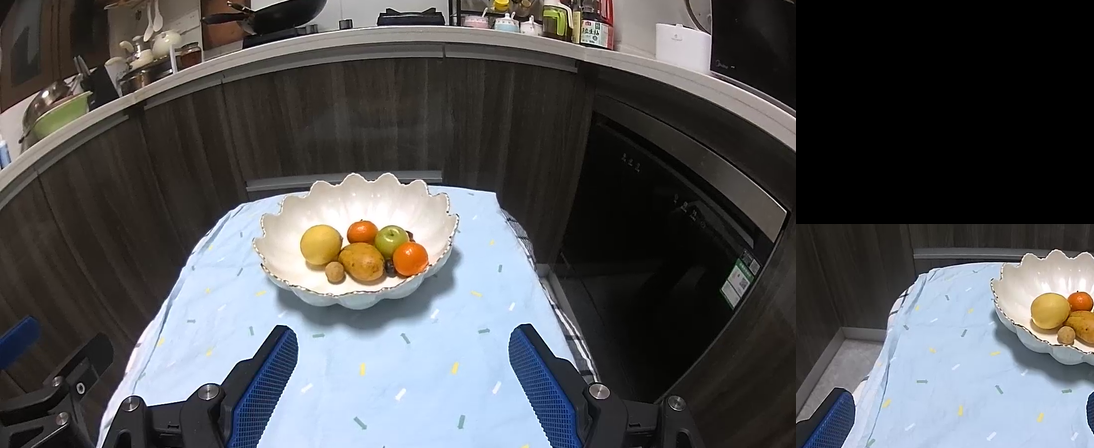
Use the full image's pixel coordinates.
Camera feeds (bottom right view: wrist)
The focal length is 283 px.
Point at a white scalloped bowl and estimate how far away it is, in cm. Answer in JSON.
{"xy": [1075, 273], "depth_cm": 52.7}
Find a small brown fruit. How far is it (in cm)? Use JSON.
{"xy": [1066, 336], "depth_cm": 40.2}
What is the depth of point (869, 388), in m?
0.356
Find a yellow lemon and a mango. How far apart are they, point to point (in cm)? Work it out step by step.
Yellow lemon: pixel (1051, 311), depth ≈ 41.3 cm
Mango: pixel (1088, 326), depth ≈ 39.3 cm
Offset across the image ≈ 5.9 cm
Depth offset = 41.3 − 39.3 = 2.0 cm
Total distance = √(offset across the image² + depth offset²) = √(5.9² + 2.0²) = 6.2 cm
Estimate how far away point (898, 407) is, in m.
0.333
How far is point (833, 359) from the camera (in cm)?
107.6
